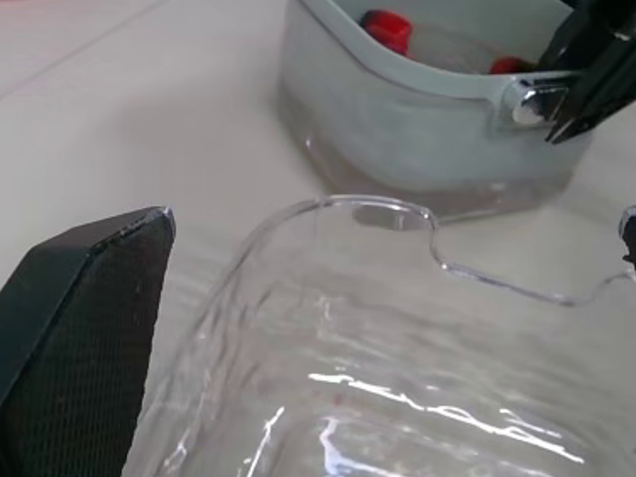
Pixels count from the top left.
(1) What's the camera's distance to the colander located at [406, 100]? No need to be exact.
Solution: 272 millimetres
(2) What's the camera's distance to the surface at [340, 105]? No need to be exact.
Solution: 300 millimetres
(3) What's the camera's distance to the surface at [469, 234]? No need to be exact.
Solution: 324 millimetres
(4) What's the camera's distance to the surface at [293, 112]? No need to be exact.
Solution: 353 millimetres
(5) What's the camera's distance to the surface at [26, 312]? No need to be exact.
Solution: 67 millimetres
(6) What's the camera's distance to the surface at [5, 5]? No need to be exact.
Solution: 433 millimetres
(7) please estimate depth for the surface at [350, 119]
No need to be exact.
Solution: 297 millimetres
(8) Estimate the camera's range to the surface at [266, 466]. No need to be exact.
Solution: 216 millimetres
